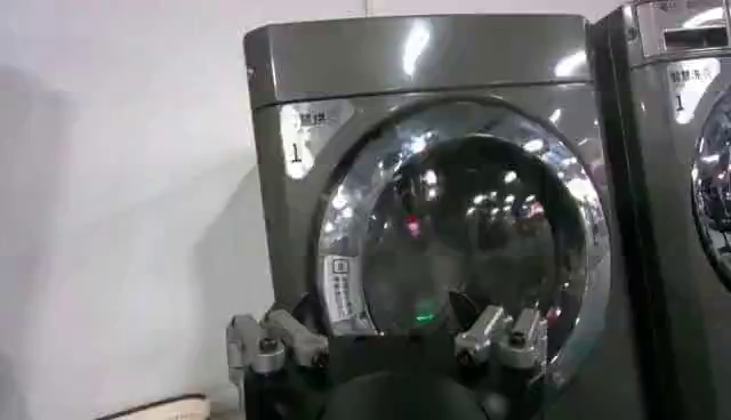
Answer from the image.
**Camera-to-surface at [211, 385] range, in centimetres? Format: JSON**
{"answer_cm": 121.2}

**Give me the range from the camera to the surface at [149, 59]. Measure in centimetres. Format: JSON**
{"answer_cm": 124.3}

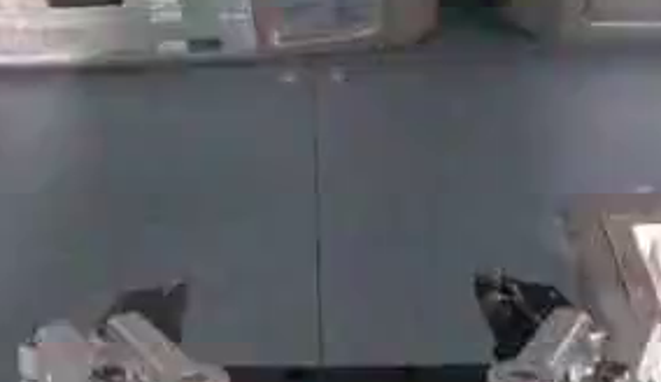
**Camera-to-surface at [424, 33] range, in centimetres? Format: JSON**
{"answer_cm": 55.5}

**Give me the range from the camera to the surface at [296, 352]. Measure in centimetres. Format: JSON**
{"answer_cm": 40.1}

